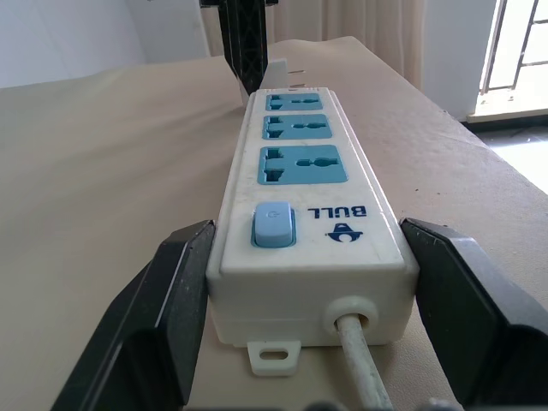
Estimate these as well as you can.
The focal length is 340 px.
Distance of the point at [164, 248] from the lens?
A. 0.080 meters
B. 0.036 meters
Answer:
A
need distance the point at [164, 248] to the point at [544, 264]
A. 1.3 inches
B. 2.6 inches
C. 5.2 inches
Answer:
C
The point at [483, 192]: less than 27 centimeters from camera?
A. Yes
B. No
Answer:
A
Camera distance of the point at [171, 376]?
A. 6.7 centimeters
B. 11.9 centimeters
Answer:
A
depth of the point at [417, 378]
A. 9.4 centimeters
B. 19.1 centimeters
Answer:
A
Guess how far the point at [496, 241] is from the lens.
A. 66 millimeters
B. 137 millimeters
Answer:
B
